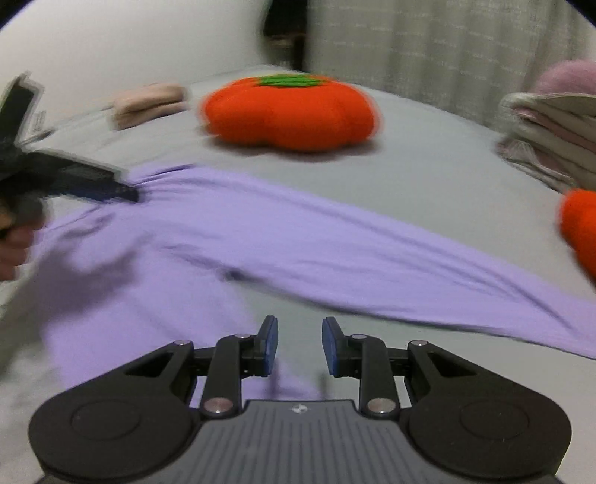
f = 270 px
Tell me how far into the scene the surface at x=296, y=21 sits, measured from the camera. About 68.9 in.
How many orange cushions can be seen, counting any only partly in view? There are two orange cushions in view.
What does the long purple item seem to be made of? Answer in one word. Fabric
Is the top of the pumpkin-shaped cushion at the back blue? No, the top of that cushion is green.
